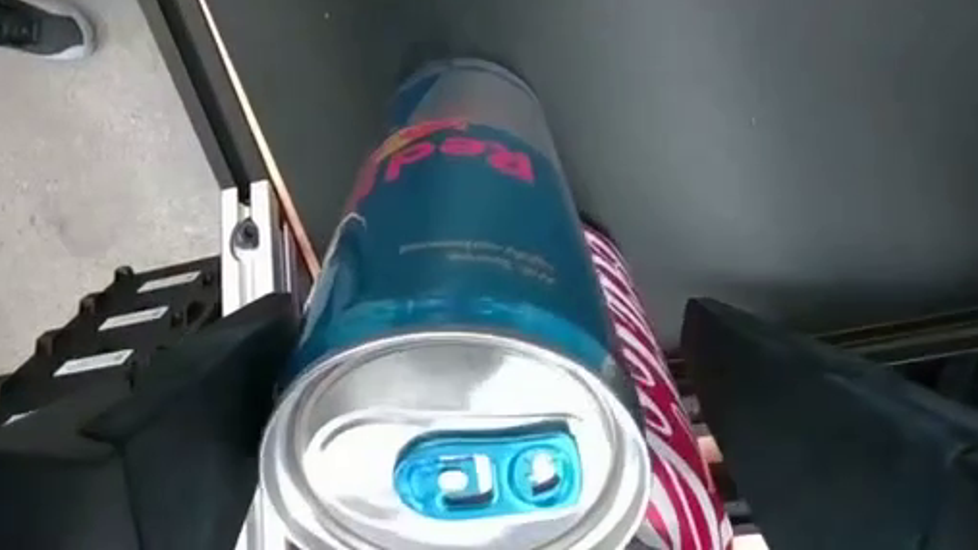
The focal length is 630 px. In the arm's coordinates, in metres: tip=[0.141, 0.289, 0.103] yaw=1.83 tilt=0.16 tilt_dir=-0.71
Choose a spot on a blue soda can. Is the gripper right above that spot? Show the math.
Blue soda can: pixel (454, 440)
Where the gripper would land: (490, 313)
Gap right in the image ~ -0.003 m
Gap up in the image ~ 0.006 m (measured in the arm's xy plane; from this camera angle, the point appears below the landing spot)
Image right, in the arm's axes = (cos(yaw), sin(yaw)) = (cos(1.83), sin(1.83)) = (-0.256, 0.967)
Image up, in the arm's axes = (-sin(yaw), cos(yaw)) = (-0.967, -0.256)
Move = gap right * image right + gap up * image up = -0.003 * (-0.256, 0.967) + 0.006 * (-0.967, -0.256) = (-0.005, -0.004) m
Goal = tip + move = (0.141, 0.289) + (-0.005, -0.004) = (0.136, 0.285) m
Length of the move = sqrt((-0.005)**2 + (-0.004)**2) = 0.006 m
Lined up (within 0.02 m)? 0.006 < 0.02, so yes
